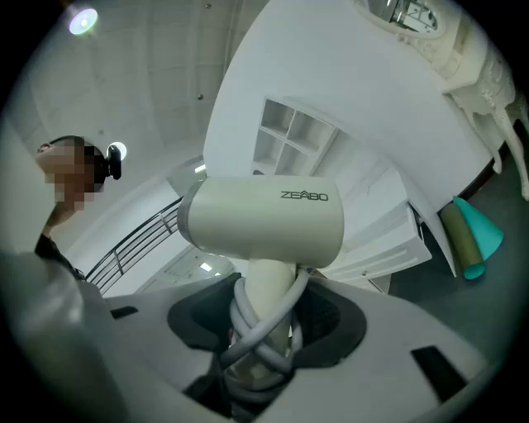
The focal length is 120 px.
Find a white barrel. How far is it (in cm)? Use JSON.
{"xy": [289, 219], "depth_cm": 8.1}
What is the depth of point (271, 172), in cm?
135.0
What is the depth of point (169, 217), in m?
2.736
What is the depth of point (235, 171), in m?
2.259
